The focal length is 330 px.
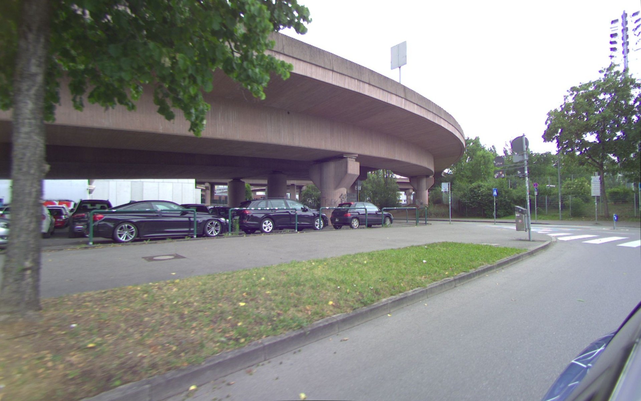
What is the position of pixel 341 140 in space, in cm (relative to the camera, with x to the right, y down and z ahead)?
(171, -371, 2269)

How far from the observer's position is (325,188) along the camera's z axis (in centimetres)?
2427

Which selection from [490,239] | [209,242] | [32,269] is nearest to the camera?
[32,269]

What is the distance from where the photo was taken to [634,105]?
2809 centimetres

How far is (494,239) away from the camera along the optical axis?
11287 mm

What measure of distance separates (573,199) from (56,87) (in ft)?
140

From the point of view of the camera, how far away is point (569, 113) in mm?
29171

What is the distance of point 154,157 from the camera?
80.8 feet

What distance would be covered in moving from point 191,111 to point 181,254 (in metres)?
4.52

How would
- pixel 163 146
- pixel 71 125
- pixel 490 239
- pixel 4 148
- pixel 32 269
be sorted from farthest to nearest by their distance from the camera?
pixel 4 148, pixel 163 146, pixel 71 125, pixel 490 239, pixel 32 269

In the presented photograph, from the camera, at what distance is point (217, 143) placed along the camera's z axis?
57.2ft

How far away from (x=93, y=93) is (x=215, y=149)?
14.5 meters

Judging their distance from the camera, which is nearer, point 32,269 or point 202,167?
point 32,269

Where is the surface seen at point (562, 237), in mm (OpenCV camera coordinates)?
(9737, 1529, 13093)

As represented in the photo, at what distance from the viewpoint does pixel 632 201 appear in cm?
3321

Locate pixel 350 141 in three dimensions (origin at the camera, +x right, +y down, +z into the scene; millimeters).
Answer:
(2426, -3767, 23498)

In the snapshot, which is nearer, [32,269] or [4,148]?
[32,269]

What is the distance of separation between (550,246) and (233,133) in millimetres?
14033

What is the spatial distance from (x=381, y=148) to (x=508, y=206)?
23.0m

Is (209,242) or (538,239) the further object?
(538,239)

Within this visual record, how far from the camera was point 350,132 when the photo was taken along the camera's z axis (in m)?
23.5

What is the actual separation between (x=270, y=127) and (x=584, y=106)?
96.3 feet

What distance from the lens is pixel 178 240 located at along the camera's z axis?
10.8 m
